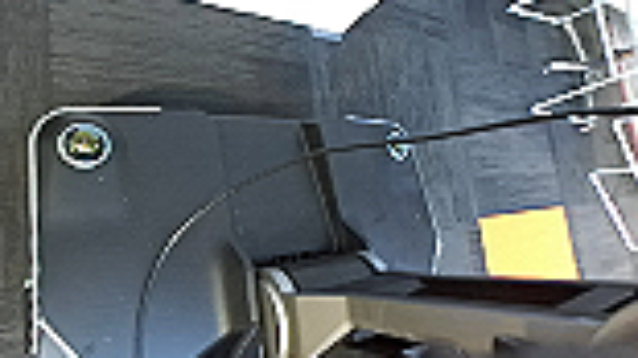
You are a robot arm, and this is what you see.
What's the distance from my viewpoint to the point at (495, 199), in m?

1.424

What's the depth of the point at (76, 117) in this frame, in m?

0.446

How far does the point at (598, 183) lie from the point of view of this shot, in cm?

193.5

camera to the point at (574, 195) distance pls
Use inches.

69.7

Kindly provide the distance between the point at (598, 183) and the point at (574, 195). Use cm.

29.1

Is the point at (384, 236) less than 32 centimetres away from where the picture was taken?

Nope

